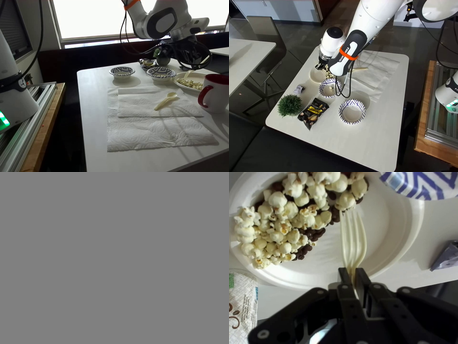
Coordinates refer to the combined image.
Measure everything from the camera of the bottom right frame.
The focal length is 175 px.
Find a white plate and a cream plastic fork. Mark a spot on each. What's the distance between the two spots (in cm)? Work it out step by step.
White plate: at (309, 273), depth ≈ 28.3 cm
Cream plastic fork: at (353, 241), depth ≈ 17.0 cm
Difference in the image plane ≈ 6.4 cm
Depth difference = 28.3 - 17.0 = 11.3 cm
Distance = sqrt(difference in the image plane^2 + depth difference^2) = sqrt(6.4^2 + 11.3^2) = 13.0 cm
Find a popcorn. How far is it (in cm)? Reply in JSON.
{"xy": [278, 234], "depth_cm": 18.1}
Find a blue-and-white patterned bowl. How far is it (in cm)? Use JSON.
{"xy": [428, 186], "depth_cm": 14.8}
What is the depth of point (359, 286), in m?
0.15
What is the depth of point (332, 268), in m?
0.28
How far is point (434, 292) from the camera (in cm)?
109.0
